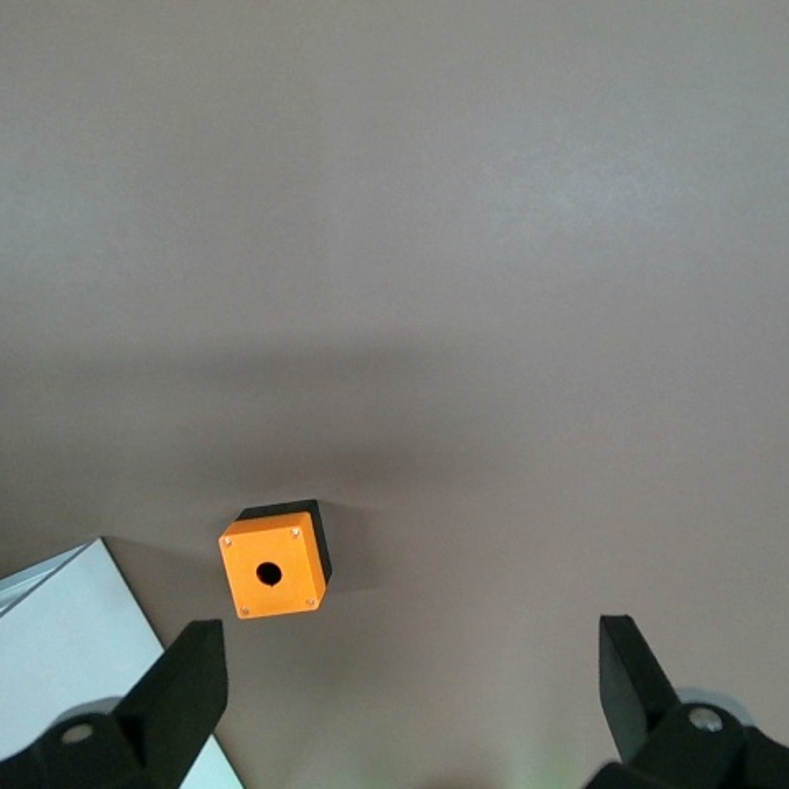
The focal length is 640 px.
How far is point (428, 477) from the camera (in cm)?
57.9
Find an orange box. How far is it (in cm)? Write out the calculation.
Pixel: (273, 549)
Endpoints: (265, 507), (286, 611)
Span in the image = sqrt((286 - 265)^2 + (611 - 507)^2) = 106 px
True span: about 9.2 cm
Depth = focal length * true span / span in the image = 640 * 9.2 / 106 = 55.5 cm
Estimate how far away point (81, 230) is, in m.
0.537
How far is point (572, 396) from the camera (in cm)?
56.0
